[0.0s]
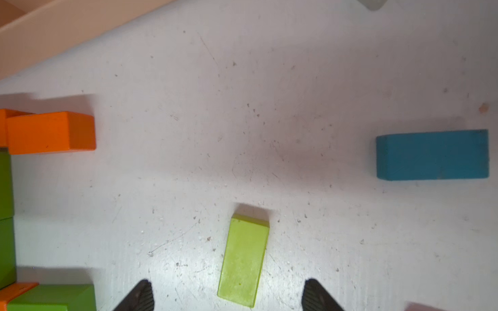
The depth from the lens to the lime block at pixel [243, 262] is 17.2 cm.
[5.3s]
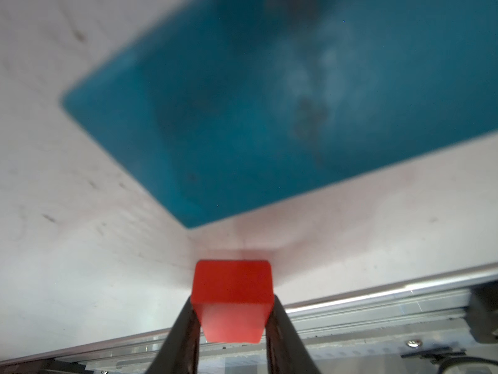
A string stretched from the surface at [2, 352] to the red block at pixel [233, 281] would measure 37.0 cm.
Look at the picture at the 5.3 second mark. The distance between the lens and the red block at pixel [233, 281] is 8.1 cm.
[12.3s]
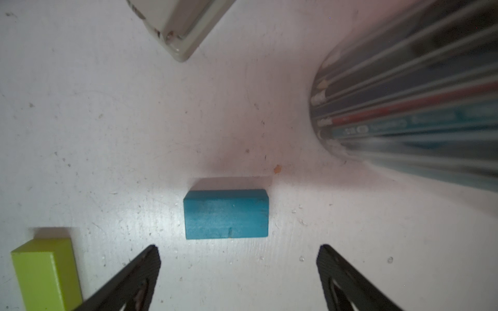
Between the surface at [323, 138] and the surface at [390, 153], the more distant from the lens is the surface at [323, 138].
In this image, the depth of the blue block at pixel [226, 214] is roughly 12.3 cm.
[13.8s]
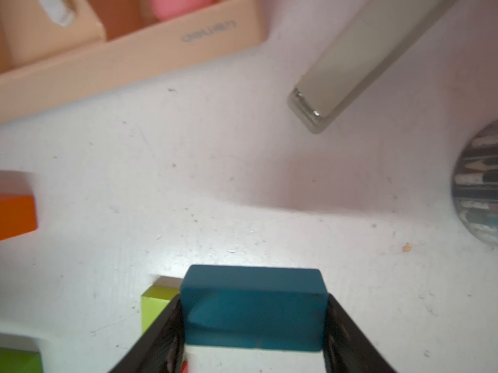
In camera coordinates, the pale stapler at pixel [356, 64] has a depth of 10.3 cm.
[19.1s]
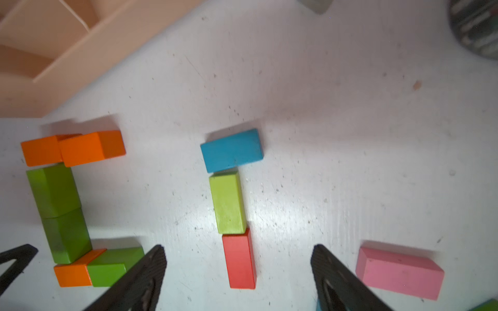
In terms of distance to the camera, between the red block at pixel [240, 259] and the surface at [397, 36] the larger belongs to the red block at pixel [240, 259].
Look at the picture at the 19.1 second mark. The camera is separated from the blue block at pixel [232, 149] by 17.2 cm.
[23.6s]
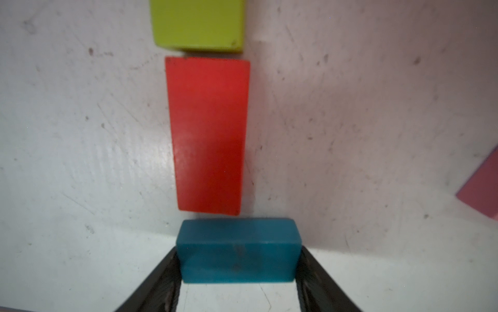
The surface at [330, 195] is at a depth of 9.1 cm.
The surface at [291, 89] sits 7.4 cm from the camera.
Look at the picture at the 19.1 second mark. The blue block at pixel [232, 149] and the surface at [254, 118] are 3.8 cm apart.
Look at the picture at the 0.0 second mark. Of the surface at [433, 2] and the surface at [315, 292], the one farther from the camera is the surface at [433, 2].
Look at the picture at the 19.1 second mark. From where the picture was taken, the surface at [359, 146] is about 16.3 cm away.
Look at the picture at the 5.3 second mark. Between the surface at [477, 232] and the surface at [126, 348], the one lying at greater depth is the surface at [126, 348].
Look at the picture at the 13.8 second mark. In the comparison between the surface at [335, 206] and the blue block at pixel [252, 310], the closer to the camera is the blue block at pixel [252, 310].
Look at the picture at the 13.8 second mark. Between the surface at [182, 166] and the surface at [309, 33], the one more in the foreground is the surface at [309, 33].
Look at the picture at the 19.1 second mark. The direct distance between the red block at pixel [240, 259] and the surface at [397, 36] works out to 24.3 cm.
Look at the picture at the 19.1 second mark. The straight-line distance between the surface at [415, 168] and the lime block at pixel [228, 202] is 17.7 cm.
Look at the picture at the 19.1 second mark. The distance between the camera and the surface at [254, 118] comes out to 17.8 cm.
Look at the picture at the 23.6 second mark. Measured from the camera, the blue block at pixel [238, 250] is 8.3 cm away.
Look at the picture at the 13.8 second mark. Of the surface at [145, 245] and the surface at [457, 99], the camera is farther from the surface at [145, 245].
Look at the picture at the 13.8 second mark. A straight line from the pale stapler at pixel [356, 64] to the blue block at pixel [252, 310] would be 11.8 cm long.
